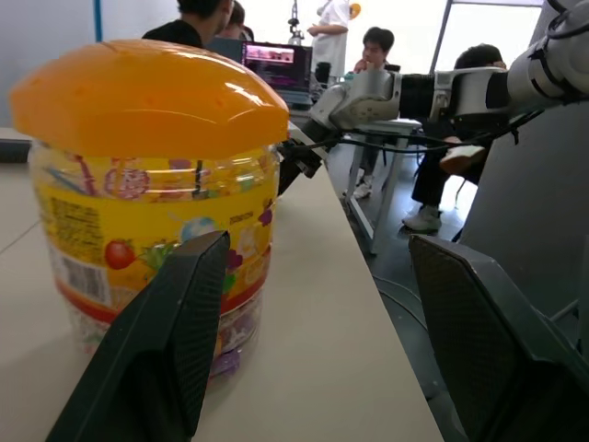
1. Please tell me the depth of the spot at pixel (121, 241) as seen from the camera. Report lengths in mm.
158 millimeters
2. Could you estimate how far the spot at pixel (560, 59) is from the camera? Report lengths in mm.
339 millimeters
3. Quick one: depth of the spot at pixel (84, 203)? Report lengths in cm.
15.0 centimeters
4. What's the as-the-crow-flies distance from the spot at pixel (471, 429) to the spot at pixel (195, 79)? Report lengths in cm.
15.0 centimeters
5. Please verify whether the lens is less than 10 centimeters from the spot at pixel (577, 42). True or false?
False
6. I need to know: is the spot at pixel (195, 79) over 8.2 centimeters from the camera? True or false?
True
